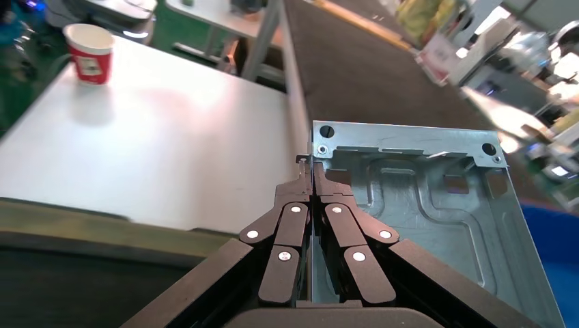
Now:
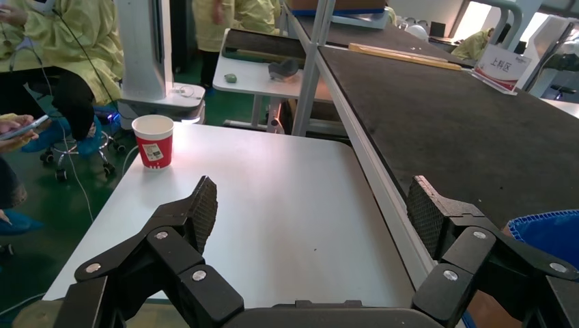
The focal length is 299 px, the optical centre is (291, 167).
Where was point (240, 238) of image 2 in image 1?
[172, 168]
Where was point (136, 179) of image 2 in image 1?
[66, 91]
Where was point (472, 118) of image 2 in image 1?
[399, 100]
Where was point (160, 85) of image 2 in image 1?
out of view
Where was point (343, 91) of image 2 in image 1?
[293, 47]
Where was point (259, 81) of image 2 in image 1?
[218, 11]
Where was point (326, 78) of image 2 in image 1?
[284, 28]
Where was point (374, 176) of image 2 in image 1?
[299, 135]
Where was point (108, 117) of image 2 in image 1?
[30, 4]
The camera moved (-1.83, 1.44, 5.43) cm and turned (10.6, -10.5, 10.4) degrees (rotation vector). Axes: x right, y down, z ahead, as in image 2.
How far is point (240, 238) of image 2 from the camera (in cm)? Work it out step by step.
Same point in image 1: (172, 168)
Lens distortion: small
Without the rotation = (172, 168) rotated by (-10.6, 10.5, -10.4) degrees = (237, 238)
Disparity in x = 237 − 240 = -3 px, too small to triangulate
Depth by eye ≈ 56.0 cm
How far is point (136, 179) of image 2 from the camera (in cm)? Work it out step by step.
Same point in image 1: (66, 91)
Lens distortion: small
Without the rotation = (66, 91) rotated by (-10.6, 10.5, -10.4) degrees = (141, 184)
Disparity in x = 141 − 136 = 5 px, too small to triangulate
Depth by eye ≈ 65.3 cm
